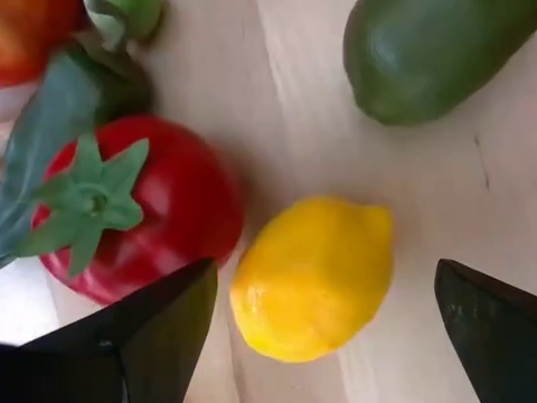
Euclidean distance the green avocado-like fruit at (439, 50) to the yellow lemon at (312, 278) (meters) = 0.076
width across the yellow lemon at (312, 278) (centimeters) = 5.4
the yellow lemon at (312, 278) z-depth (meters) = 0.113
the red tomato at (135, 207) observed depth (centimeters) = 11.0
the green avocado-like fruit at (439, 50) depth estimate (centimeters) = 10.2
